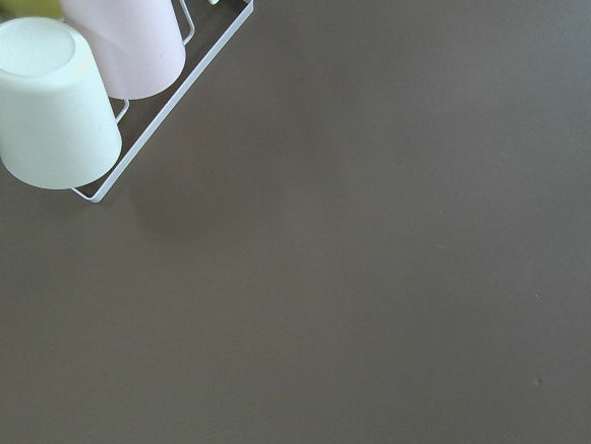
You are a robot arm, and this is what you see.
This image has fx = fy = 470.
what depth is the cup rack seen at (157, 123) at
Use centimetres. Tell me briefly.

41.3 cm.

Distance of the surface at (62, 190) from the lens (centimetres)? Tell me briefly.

I'd estimate 40.0 cm.

